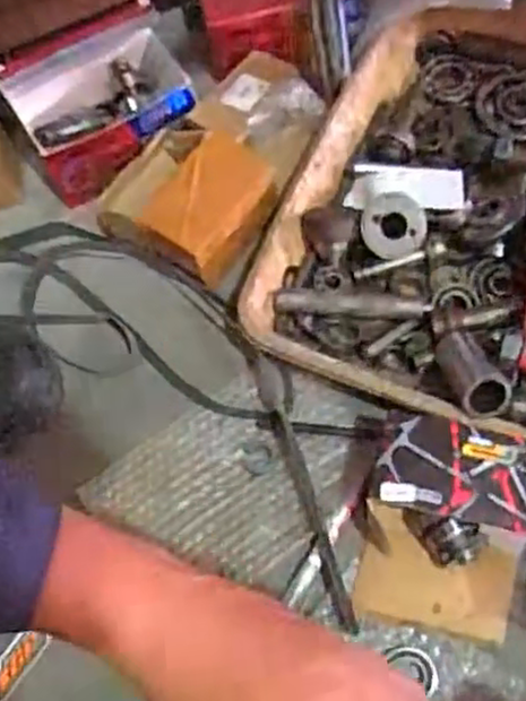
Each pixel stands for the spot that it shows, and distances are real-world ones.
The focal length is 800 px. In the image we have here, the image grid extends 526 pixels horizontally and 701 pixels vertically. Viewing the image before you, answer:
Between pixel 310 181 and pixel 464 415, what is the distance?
0.23 m

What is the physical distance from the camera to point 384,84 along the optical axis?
679mm

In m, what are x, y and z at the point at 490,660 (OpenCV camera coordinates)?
(0.140, 0.190, 0.462)

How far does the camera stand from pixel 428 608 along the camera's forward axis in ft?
1.62

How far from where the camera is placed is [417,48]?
67.9cm

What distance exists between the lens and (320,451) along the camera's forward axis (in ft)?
1.81

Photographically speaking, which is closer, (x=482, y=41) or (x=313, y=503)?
(x=313, y=503)

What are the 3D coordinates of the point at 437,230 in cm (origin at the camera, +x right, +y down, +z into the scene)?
(13.2, -8.8, 60.1)

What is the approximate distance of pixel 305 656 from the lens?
0.32 m

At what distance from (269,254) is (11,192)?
230 mm

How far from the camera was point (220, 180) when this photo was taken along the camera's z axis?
0.60 metres

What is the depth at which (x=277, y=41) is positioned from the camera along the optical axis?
0.71m

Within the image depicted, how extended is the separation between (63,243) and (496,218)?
334 millimetres

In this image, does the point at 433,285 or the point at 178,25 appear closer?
the point at 433,285

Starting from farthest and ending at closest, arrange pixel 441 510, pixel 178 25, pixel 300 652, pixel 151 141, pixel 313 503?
pixel 178 25, pixel 151 141, pixel 313 503, pixel 441 510, pixel 300 652

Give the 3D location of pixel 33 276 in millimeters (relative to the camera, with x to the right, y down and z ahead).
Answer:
(-174, -54, 657)

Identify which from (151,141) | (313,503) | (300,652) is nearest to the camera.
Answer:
(300,652)

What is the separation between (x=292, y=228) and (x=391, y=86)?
0.560 feet

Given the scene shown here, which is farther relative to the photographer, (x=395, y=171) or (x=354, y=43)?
(x=354, y=43)

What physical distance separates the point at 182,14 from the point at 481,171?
1.103 ft

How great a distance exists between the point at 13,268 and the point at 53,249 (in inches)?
1.37

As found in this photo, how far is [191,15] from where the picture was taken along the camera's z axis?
0.79 m

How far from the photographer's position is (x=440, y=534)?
47.8 centimetres
